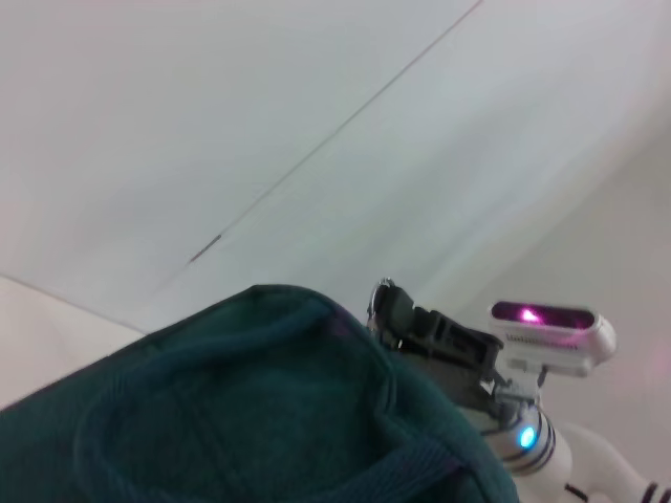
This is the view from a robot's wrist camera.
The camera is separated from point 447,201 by 1.066 m.
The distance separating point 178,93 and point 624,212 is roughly 1.484 m.
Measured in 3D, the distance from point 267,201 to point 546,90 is 0.544 m.
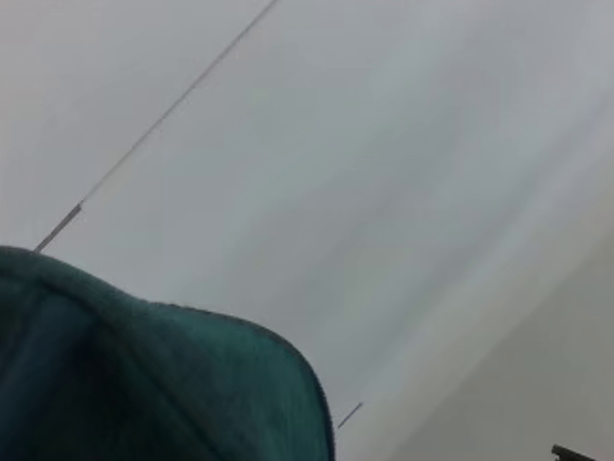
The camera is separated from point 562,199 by 1.328 m.
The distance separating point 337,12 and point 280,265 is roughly 0.247 m.
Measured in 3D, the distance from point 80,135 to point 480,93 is 0.428 m.
